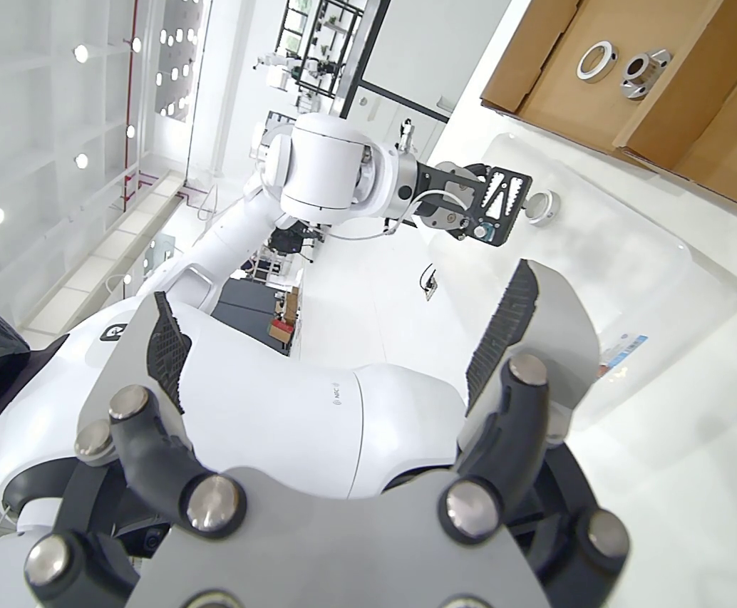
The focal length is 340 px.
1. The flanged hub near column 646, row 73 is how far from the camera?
34.1 cm
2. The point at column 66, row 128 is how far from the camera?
454.2 cm
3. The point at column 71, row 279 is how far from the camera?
546.6 cm
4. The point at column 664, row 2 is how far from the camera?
34.2 cm
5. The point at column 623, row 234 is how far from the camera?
35.8 cm
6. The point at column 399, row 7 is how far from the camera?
82.7 cm
